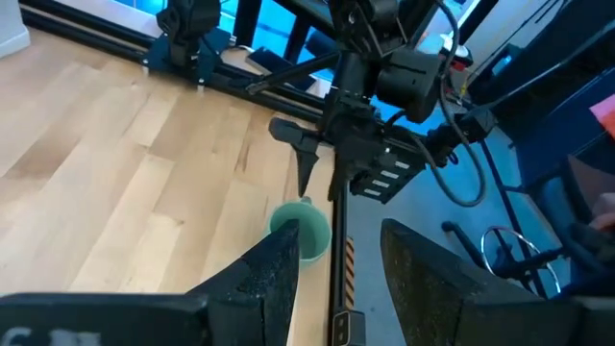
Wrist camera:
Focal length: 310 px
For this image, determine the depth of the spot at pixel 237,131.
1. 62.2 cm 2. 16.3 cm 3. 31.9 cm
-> 1
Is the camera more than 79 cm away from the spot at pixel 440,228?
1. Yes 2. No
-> 1
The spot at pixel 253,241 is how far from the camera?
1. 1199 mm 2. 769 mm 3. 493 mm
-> 3
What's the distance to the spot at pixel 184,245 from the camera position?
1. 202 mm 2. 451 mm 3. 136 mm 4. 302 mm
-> 2
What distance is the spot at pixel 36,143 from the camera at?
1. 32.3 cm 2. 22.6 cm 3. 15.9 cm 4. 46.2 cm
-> 4
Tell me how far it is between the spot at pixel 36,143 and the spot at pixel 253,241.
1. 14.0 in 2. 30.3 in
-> 1
